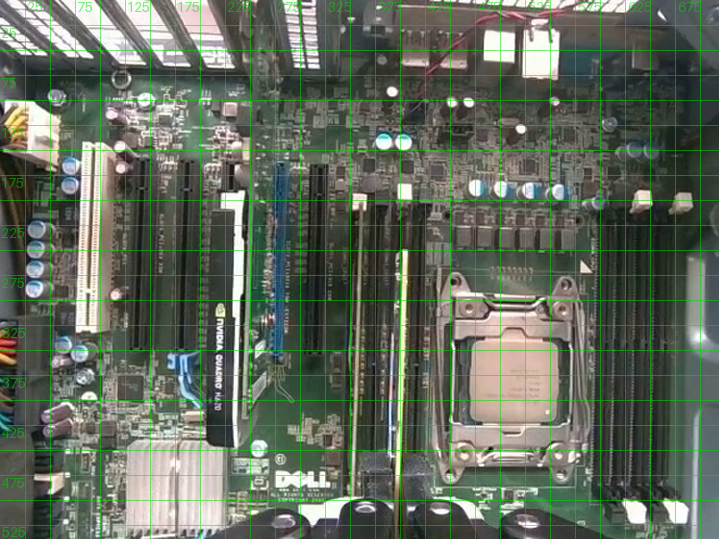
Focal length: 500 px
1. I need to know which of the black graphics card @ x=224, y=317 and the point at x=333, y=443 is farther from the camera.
the point at x=333, y=443
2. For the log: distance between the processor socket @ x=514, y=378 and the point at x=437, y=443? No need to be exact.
49 mm
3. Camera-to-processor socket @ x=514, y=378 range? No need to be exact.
236 mm
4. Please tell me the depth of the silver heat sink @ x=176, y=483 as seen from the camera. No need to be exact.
223 mm
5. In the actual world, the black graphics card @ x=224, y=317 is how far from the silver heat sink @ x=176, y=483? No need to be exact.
105 mm
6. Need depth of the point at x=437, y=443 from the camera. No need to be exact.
239 mm
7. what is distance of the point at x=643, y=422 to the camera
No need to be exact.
242 mm
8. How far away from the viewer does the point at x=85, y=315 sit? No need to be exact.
219 mm
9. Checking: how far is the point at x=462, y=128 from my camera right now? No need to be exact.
240 mm
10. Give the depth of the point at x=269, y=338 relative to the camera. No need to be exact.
212 mm
